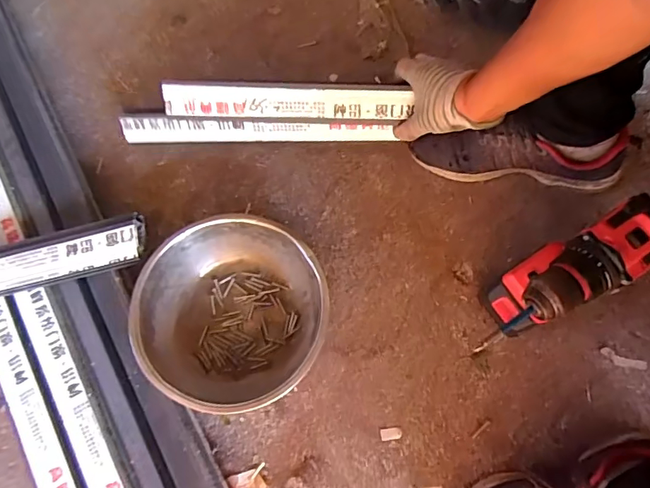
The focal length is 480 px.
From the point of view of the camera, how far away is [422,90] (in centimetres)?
58.7

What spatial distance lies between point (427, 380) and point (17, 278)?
1.768ft

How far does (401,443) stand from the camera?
1.952 feet

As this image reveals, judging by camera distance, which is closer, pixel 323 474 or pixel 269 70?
pixel 323 474

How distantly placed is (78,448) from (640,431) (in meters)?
0.687

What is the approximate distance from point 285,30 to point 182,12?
0.175m

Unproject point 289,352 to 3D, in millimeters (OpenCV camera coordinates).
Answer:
(-47, 142, 624)

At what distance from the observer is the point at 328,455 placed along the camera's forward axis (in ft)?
1.951

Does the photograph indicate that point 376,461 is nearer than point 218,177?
Yes

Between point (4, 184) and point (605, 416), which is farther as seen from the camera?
point (4, 184)

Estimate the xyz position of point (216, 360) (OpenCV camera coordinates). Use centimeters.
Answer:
(-14.3, 15.3, 62.8)

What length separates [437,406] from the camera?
606mm

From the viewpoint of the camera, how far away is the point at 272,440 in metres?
0.601

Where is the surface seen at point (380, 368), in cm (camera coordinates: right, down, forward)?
(7.2, 16.1, 62.0)

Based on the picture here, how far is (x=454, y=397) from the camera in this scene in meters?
0.609

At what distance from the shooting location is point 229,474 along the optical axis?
59.0 centimetres

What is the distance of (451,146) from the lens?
65.3 cm

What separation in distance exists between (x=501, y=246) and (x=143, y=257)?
0.481 m

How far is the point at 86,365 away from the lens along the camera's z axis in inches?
23.40

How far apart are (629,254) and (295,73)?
0.545m

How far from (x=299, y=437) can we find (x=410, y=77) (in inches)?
18.65
